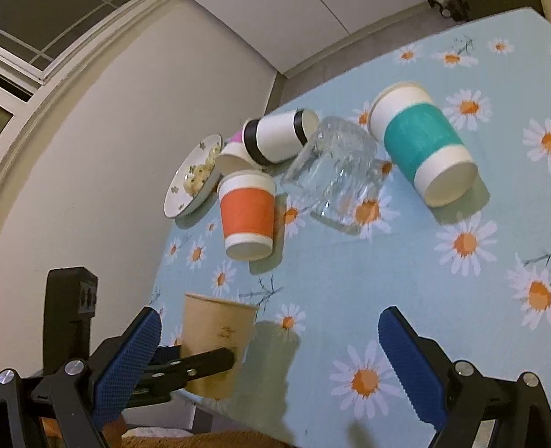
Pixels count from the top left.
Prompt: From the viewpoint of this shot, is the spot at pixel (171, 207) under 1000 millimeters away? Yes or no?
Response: Yes.

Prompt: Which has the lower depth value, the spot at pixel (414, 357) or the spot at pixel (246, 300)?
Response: Looks like the spot at pixel (414, 357).

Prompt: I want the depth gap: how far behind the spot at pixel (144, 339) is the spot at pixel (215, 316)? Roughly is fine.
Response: Approximately 119 millimeters.

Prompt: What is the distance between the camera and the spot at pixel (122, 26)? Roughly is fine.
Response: It's about 814 millimeters away.

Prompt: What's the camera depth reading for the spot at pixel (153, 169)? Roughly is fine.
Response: About 876 millimeters from the camera.

